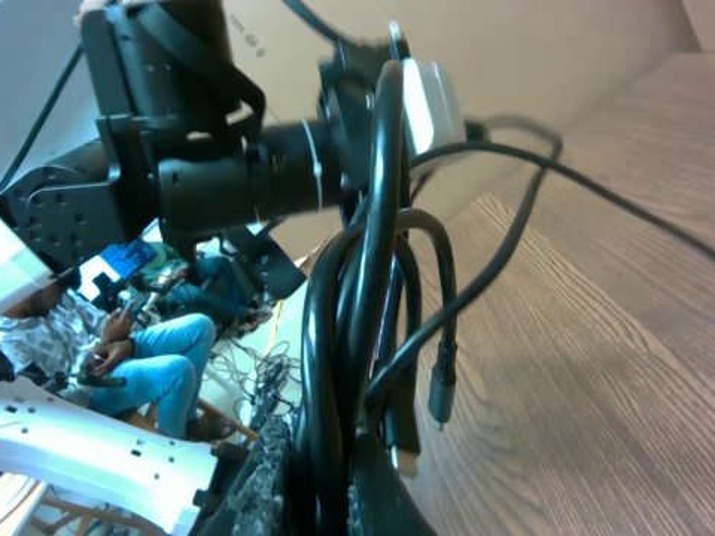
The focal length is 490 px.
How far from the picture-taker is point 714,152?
583 mm

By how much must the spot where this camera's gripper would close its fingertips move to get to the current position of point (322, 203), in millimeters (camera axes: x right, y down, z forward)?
(-16, -72, 188)

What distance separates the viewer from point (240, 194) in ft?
0.866

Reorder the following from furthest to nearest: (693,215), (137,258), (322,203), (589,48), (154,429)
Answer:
1. (137,258)
2. (154,429)
3. (589,48)
4. (693,215)
5. (322,203)

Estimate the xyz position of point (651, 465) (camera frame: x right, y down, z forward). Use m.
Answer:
(0.220, 0.148, 0.370)

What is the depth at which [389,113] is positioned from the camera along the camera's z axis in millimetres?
93

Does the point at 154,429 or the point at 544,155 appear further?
the point at 154,429

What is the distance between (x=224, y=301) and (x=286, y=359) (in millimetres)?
955

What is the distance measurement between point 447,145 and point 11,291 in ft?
0.928

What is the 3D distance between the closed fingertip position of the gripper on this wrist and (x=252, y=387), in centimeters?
244.8

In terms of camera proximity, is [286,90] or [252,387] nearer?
[286,90]

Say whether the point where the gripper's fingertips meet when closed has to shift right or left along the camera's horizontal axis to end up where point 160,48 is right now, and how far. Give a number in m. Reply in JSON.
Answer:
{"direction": "left", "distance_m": 0.090}

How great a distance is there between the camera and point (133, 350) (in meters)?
1.715

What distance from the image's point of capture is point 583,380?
0.463 m

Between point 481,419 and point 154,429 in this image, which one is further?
point 154,429

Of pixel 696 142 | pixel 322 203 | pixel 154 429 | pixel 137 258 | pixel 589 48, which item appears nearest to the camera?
pixel 322 203

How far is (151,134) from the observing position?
0.246 m

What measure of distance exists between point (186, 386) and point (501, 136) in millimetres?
1263

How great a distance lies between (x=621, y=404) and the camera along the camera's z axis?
0.420 metres

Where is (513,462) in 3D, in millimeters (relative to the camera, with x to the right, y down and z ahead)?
(141, 177, 445)

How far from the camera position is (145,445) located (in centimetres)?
40.5

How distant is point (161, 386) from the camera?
4.985 ft

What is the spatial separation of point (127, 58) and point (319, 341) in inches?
8.50

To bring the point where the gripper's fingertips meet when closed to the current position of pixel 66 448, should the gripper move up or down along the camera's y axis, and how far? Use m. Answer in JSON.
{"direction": "down", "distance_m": 0.112}

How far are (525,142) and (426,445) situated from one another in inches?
23.63

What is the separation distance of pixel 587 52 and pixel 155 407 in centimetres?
156.7

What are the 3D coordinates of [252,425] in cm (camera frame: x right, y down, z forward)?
(-46.9, 70.0, 213.7)
